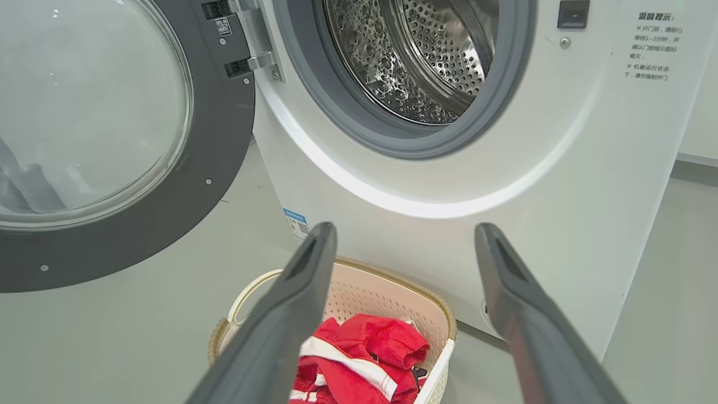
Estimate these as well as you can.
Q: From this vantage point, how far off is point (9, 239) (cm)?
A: about 41.2 cm
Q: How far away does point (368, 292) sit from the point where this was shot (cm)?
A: about 56.6 cm
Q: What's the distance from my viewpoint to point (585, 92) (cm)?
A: about 29.9 cm
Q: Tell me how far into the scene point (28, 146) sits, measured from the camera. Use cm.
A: about 39.9 cm
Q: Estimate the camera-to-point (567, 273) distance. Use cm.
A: about 38.6 cm
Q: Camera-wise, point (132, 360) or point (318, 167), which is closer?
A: point (318, 167)
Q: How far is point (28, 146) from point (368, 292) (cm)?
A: about 45.5 cm
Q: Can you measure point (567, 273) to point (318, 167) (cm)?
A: about 39.4 cm
